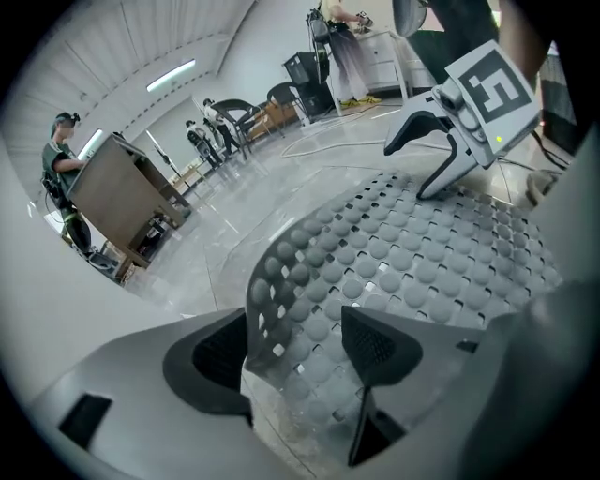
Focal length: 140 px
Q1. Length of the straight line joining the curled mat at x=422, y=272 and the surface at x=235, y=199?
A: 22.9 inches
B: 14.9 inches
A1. A

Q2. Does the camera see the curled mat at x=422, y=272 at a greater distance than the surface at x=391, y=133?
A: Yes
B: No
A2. B

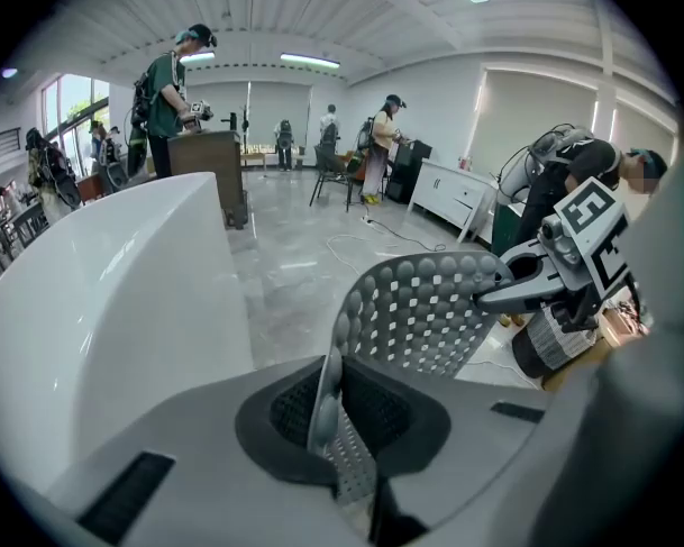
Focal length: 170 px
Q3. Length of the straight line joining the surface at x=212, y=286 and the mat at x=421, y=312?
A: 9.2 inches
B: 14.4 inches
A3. B

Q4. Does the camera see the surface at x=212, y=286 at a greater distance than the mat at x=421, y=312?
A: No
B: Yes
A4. B

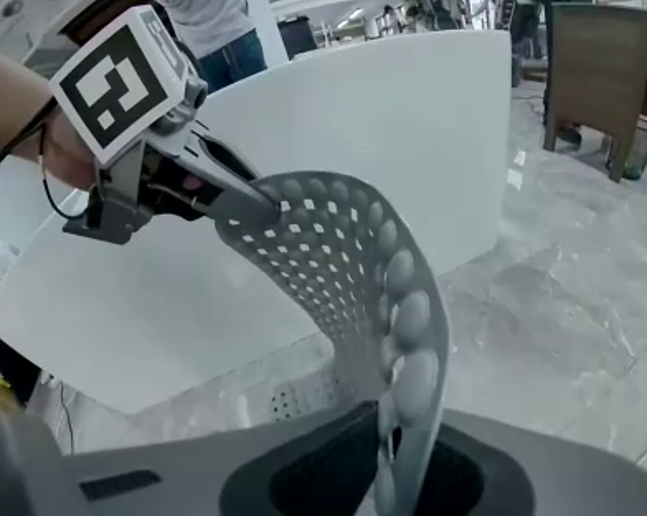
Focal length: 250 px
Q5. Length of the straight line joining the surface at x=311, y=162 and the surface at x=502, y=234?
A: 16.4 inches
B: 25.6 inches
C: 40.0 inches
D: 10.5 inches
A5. B

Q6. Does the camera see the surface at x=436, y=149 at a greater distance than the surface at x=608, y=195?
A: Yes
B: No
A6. B

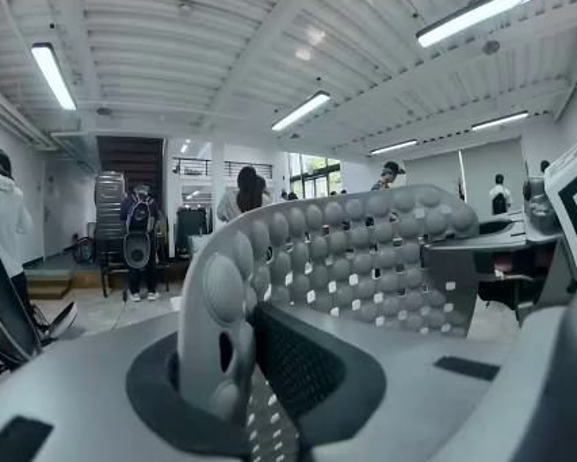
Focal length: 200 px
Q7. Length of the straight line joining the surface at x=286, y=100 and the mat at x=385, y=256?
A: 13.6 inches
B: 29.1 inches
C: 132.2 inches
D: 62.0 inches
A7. C

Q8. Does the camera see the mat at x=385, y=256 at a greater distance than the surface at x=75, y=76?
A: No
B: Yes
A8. A

